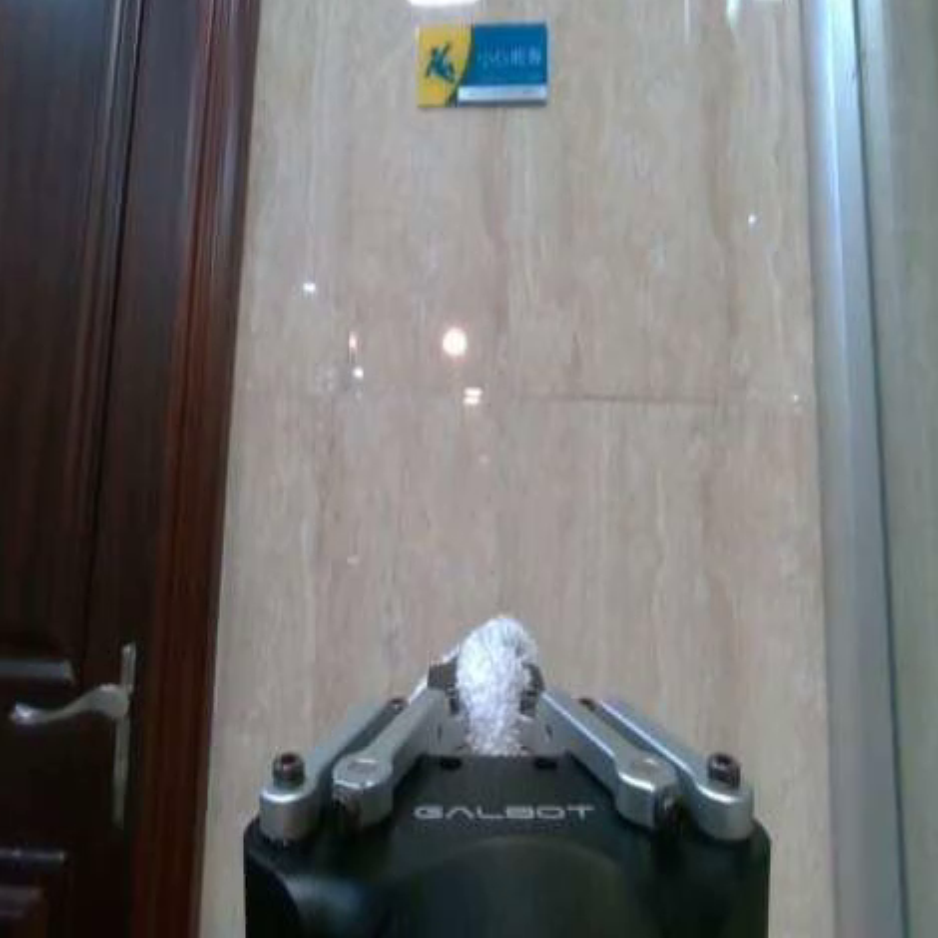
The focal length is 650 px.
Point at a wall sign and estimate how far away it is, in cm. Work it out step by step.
Location: (485, 64)
Opposite edges: (418, 65), (547, 65)
Apparent span = 547 − 418 = 129 px
True span ≈ 12.2 cm
Distance from the camera = focal length × true span / apparent span = 650 × 12.2 / 129 = 61.5 cm
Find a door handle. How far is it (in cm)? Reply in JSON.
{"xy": [108, 699], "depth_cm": 61.8}
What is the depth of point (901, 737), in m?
0.48
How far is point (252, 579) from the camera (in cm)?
55.8
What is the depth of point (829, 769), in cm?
51.3
